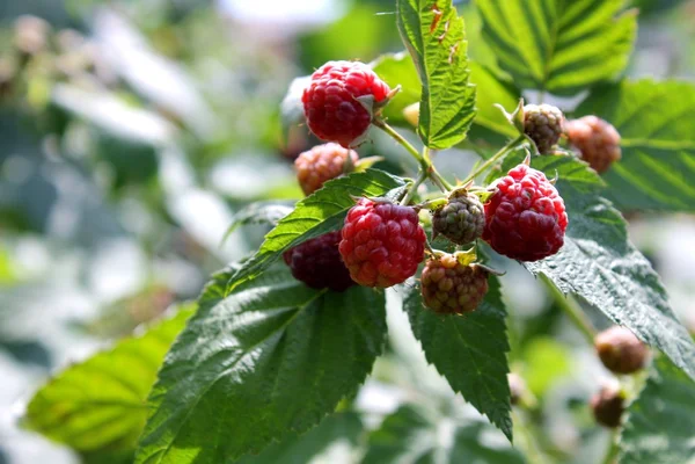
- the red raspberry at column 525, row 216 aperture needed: 20 millimeters
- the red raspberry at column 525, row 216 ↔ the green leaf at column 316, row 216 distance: 44 millimeters
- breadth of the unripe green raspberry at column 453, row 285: 14 millimeters
